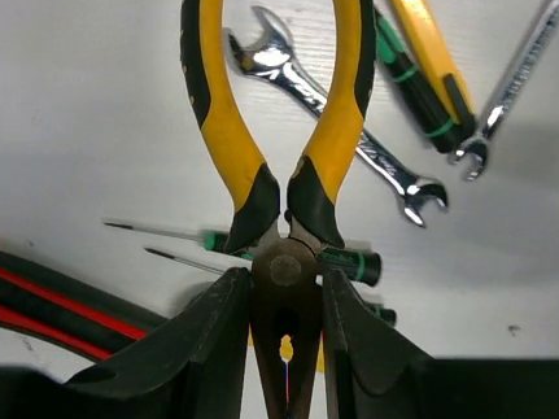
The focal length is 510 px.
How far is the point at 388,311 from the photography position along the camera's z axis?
0.293m

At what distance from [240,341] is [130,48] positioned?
162 millimetres

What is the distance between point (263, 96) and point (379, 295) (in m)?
0.135

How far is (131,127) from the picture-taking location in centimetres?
24.1

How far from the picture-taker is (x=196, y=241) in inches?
10.38

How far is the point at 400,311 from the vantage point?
12.10 inches

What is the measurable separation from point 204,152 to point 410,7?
0.124 m

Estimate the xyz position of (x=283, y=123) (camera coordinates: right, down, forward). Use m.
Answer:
(0.002, -0.043, 0.257)

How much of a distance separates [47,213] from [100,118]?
52 millimetres

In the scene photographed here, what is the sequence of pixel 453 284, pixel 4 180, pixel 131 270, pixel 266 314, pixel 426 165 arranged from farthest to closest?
pixel 453 284, pixel 426 165, pixel 131 270, pixel 4 180, pixel 266 314

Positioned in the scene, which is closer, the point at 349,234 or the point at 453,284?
the point at 349,234

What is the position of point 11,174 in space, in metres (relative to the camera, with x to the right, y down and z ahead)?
(-0.121, -0.016, 0.234)

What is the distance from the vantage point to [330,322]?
0.333 ft

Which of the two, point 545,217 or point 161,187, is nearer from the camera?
point 161,187

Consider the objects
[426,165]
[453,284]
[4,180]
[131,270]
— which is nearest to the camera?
[4,180]

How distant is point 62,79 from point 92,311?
10.8 cm

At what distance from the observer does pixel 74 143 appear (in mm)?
237

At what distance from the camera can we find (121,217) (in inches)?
9.89

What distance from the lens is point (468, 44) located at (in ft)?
0.878

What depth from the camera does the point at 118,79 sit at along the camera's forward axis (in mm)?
233

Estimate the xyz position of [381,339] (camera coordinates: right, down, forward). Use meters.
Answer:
(0.018, 0.023, 0.090)

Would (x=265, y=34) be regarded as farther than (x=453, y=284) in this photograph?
No

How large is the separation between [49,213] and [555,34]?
284 mm
